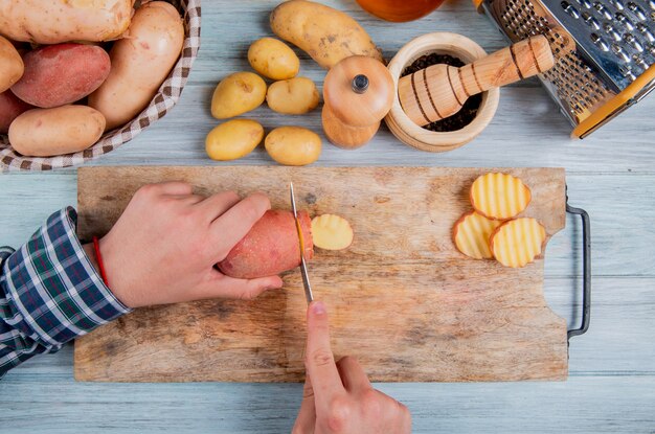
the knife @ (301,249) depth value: 68.2 cm
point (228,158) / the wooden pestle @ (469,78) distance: 20.6 cm
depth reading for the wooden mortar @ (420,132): 69.8 cm
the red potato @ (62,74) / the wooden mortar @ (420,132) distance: 27.3 cm
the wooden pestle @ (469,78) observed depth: 67.5 cm
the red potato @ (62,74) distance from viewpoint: 62.7 cm
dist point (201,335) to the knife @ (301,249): 11.4 cm
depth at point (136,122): 65.7 cm
